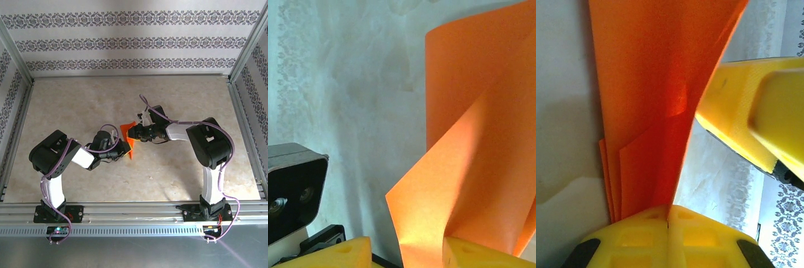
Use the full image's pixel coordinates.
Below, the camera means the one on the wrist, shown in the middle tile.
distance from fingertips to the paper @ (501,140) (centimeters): 5.2
